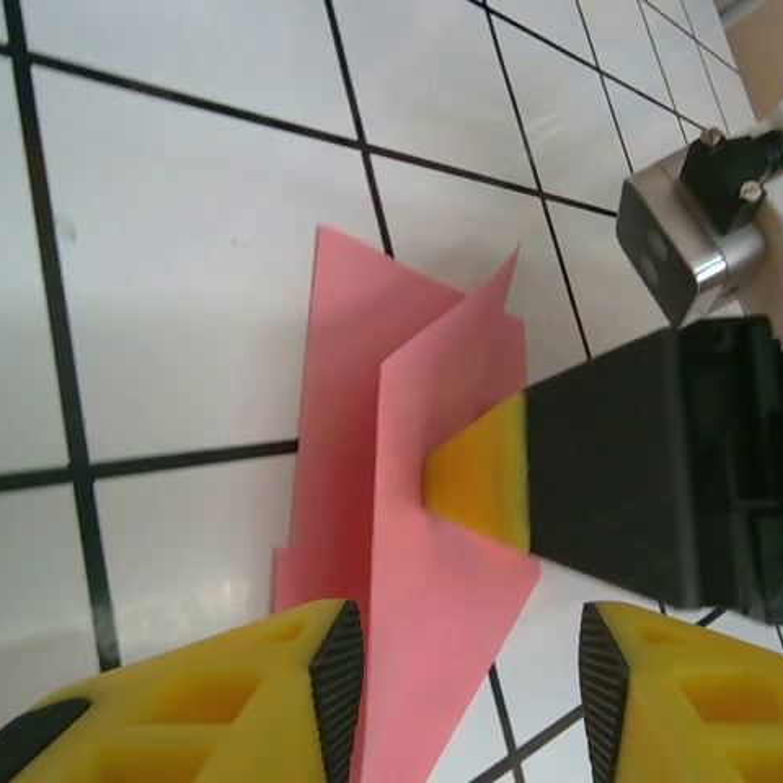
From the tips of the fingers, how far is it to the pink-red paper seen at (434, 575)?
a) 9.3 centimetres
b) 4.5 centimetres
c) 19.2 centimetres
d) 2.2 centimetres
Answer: a
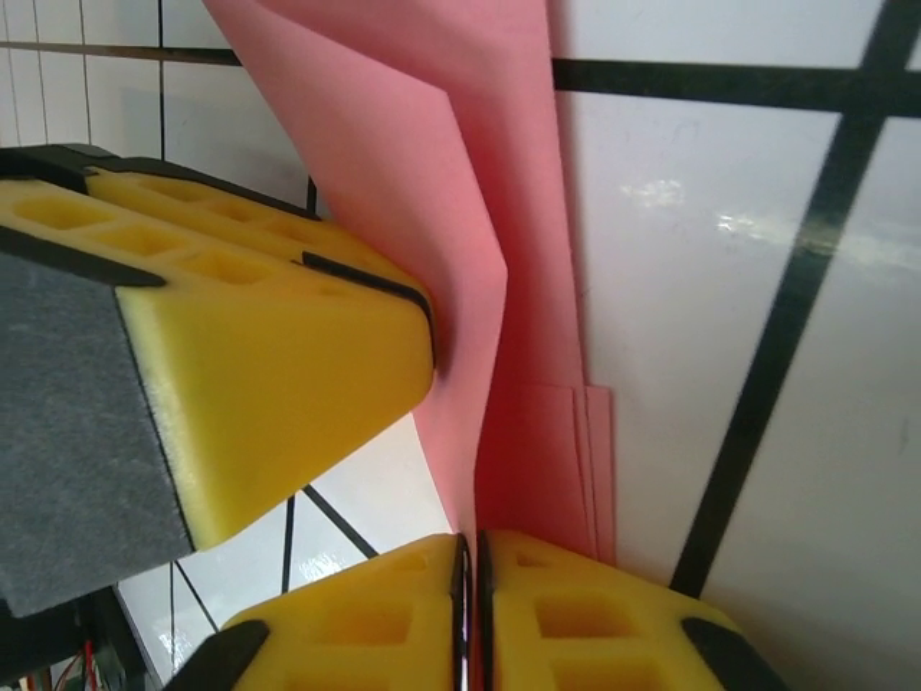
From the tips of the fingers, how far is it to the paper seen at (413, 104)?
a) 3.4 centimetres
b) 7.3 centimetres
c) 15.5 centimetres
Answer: b
